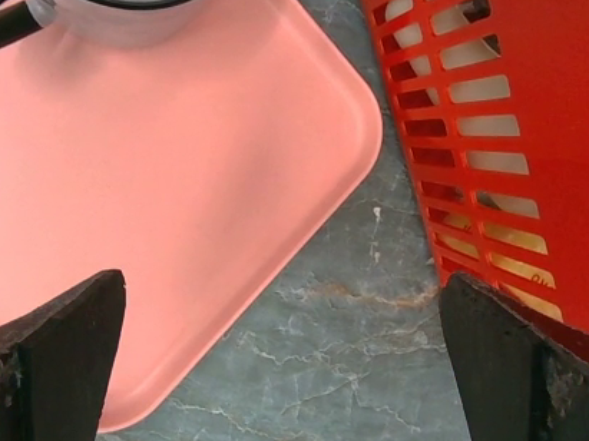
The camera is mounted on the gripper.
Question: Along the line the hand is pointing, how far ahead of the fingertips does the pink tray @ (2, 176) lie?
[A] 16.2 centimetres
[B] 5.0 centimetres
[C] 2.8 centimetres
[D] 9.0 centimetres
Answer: D

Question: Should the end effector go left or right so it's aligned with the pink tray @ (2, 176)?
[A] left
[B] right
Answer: A

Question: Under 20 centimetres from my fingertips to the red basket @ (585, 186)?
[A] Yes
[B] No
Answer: A

